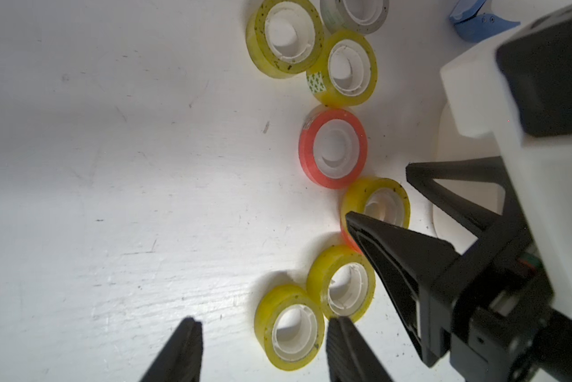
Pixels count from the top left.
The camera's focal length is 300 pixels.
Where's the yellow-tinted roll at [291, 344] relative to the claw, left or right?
Right

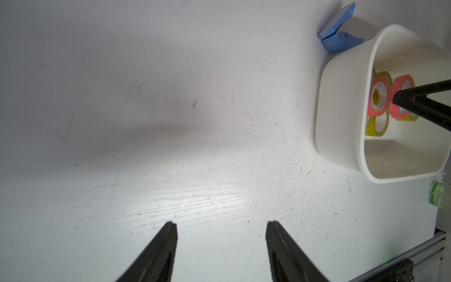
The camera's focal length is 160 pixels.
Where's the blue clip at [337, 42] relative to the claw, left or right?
Right

